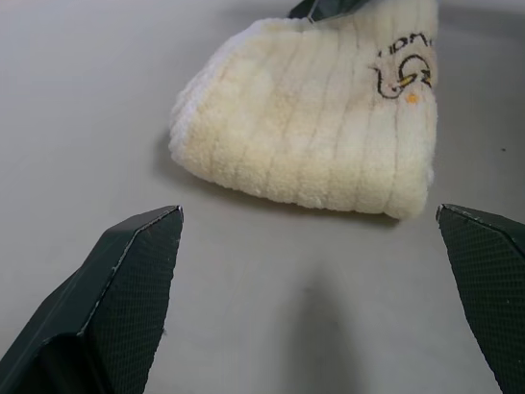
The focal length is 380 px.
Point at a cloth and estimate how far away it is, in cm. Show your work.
Location: (311, 115)
Edge pixels: (177, 97), (435, 102)
Apparent size = √((435 − 177)² + (102 − 97)²) = 258 px
Physical size ≈ 12.5 cm
Depth = focal length × physical size ÷ apparent size = 380 × 12.5 ÷ 258 = 18.4 cm
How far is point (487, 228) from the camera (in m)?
0.08
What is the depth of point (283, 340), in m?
0.12
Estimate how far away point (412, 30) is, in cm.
20.8
